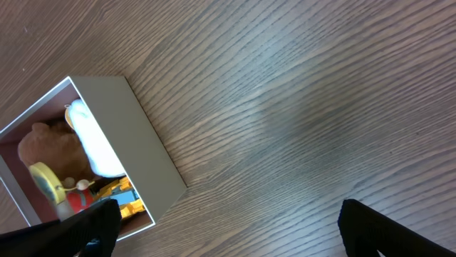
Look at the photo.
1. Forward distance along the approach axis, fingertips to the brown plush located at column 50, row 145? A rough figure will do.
8 inches
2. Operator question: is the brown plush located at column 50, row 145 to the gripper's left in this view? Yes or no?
Yes
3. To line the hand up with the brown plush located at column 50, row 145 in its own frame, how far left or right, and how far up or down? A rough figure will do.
Left 9 inches / down 3 inches
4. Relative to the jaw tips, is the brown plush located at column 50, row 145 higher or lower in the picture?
Higher
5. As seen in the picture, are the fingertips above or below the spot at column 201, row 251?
Above
